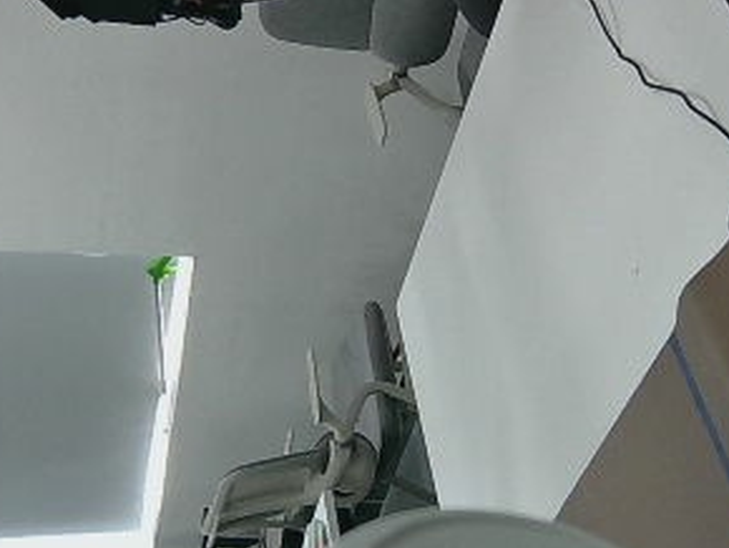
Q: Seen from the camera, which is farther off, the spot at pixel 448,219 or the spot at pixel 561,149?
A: The spot at pixel 448,219.
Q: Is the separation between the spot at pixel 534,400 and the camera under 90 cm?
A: No.
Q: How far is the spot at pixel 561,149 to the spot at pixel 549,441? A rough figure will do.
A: 32 cm.
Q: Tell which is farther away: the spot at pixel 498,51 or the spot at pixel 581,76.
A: The spot at pixel 498,51.
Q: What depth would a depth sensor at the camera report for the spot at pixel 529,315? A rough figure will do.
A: 134 cm.
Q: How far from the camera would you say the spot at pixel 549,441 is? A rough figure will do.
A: 128 cm.
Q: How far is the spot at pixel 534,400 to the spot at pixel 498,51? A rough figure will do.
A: 44 cm.
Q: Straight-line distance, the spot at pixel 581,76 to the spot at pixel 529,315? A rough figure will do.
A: 29 cm.
